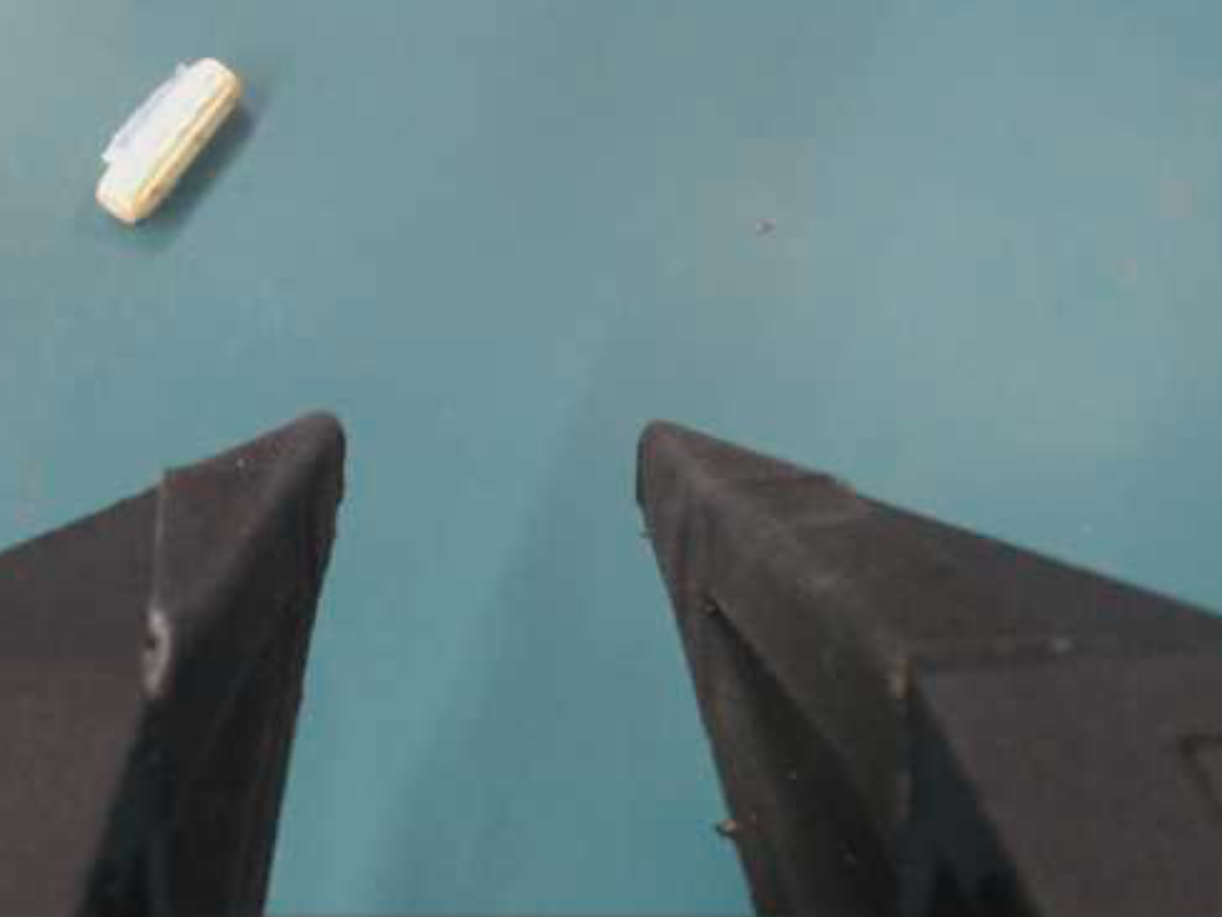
(1) Looking at the picture, what's the actual width of the rod at 169,141, in cm? Answer in JSON.
Solution: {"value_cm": 1.0}
(2) how long is the rod at 169,141 actually, not in the image
[cm] Answer in JSON.
Solution: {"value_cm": 2.5}
